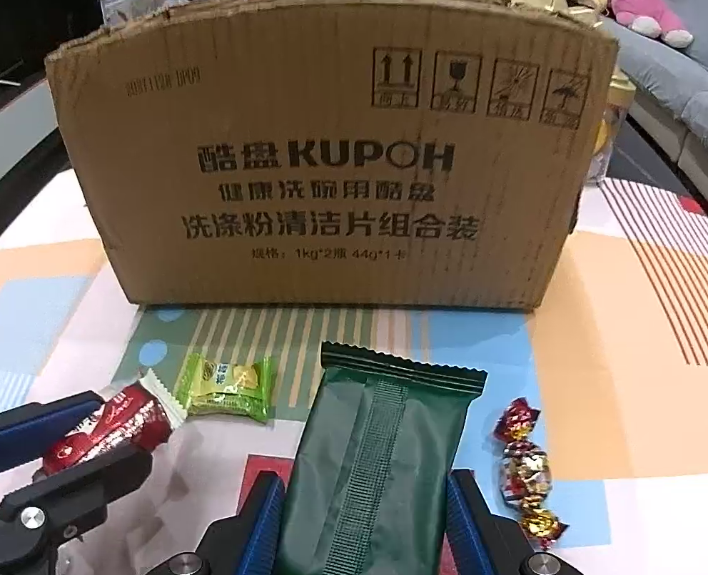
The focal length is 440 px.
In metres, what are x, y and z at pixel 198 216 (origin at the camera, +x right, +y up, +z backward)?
(-0.071, 0.034, -0.192)

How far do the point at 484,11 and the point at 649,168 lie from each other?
388 mm

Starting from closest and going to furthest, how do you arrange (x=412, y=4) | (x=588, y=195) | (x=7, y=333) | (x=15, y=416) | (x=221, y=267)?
(x=15, y=416), (x=412, y=4), (x=221, y=267), (x=7, y=333), (x=588, y=195)

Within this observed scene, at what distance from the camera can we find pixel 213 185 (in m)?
0.18

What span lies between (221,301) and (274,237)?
0.186ft

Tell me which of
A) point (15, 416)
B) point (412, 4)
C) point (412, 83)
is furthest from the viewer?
point (412, 83)

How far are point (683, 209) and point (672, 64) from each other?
1.21 m

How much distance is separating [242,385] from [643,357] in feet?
0.71

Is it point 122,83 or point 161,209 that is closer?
point 122,83

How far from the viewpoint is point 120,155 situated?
16.8cm

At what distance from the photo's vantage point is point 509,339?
21.9cm

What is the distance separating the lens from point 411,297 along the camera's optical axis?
22.4 centimetres

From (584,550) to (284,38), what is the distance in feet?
0.75

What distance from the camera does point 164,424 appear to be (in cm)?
13.2

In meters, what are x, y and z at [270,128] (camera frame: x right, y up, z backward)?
(-0.032, 0.063, -0.163)

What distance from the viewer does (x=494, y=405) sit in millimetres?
191

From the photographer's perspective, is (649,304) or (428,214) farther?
(649,304)

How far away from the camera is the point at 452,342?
0.22m

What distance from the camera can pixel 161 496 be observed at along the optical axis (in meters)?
0.16

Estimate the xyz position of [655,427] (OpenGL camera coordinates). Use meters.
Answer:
(0.154, -0.065, -0.177)

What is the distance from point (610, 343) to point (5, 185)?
1556 mm

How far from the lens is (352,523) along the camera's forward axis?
102 mm
